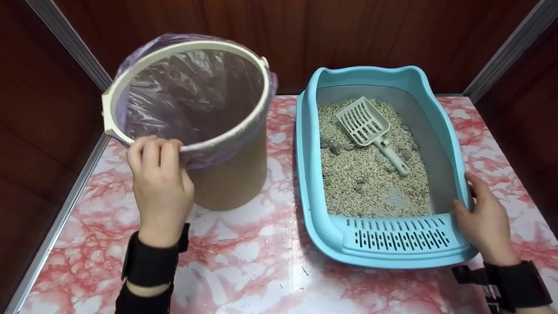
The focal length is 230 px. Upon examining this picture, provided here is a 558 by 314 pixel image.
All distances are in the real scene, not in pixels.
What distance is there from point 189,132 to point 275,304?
15.39 inches

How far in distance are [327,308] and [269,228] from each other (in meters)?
0.188

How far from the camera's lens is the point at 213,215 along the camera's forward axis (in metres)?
0.542

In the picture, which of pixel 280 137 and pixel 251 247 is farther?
pixel 280 137

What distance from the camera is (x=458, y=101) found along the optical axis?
71.8 cm

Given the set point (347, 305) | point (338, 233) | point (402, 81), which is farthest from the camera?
point (402, 81)

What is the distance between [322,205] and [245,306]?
246 millimetres

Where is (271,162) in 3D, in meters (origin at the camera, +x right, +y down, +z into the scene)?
(-0.008, 0.010, 0.613)

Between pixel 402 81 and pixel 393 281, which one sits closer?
pixel 393 281

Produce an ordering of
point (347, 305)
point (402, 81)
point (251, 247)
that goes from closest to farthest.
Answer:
point (347, 305)
point (251, 247)
point (402, 81)

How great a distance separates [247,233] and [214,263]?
9.1 centimetres

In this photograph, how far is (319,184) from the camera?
444 mm

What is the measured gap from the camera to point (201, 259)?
49.0 cm

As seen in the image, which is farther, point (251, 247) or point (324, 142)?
point (324, 142)

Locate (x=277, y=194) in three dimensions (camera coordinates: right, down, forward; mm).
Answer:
(6, 87, 566)

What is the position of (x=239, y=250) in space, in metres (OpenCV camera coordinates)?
(-0.075, 0.199, 0.498)

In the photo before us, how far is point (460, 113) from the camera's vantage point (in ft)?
2.278

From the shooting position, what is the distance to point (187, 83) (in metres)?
0.465

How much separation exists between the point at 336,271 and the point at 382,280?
90mm

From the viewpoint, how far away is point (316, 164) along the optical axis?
0.453 meters

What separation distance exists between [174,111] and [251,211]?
0.920 feet

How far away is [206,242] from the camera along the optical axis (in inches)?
20.03

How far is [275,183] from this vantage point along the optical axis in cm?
58.2
